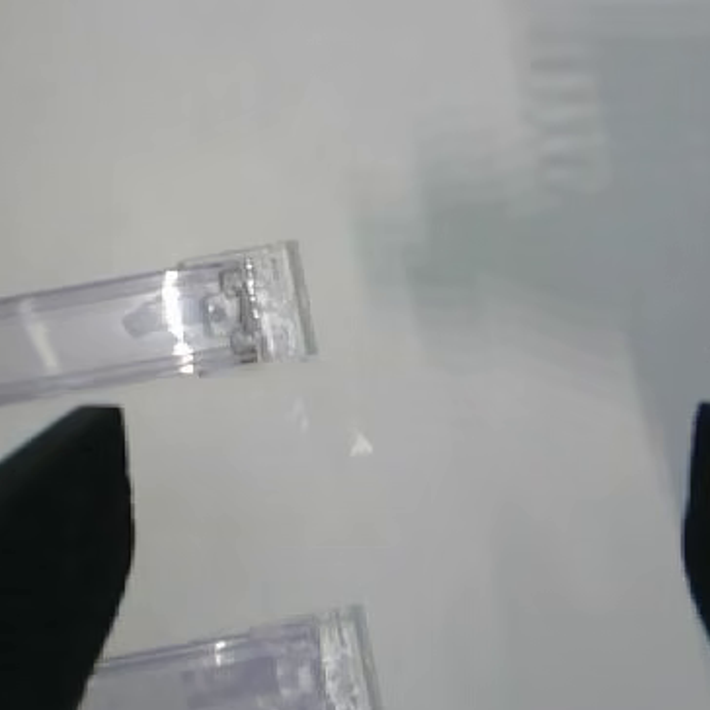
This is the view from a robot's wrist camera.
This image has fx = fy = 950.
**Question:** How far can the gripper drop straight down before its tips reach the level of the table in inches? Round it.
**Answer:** The tips are 7 inches up.

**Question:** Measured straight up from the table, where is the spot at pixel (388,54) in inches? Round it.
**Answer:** Its height is 0 inches.

